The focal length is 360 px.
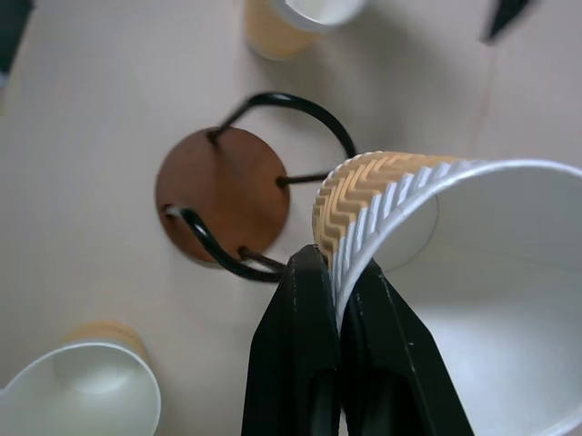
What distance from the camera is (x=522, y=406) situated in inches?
3.75

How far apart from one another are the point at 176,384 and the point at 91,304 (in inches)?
3.54

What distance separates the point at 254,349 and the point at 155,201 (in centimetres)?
22.5

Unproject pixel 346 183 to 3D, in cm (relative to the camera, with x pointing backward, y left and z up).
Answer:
(-9.8, -1.6, 1.0)

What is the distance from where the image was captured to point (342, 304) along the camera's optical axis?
0.067m

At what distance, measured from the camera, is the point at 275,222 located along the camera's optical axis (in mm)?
302

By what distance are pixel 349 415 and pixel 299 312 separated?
2.1 cm

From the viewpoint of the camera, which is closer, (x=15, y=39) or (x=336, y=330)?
(x=336, y=330)

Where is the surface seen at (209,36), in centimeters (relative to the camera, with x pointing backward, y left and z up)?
(-28.0, 6.0, 14.3)

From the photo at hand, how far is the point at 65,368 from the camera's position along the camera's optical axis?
248 mm

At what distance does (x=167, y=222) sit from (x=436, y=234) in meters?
0.195

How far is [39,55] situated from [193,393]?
0.878 ft

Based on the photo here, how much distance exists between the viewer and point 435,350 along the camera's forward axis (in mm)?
61

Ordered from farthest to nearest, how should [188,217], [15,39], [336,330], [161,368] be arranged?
[161,368]
[15,39]
[188,217]
[336,330]

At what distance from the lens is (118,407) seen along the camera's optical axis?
255 millimetres

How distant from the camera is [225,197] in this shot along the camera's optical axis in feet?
0.927

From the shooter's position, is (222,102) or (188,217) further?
(222,102)

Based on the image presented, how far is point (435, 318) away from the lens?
0.413ft

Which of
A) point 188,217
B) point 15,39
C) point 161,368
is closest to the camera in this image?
point 188,217

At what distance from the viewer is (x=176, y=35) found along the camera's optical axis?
0.270m

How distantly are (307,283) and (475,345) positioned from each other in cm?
7.7

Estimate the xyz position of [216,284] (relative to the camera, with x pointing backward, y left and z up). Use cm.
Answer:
(-28.9, 5.6, -5.3)

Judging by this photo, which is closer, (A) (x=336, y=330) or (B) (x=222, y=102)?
(A) (x=336, y=330)
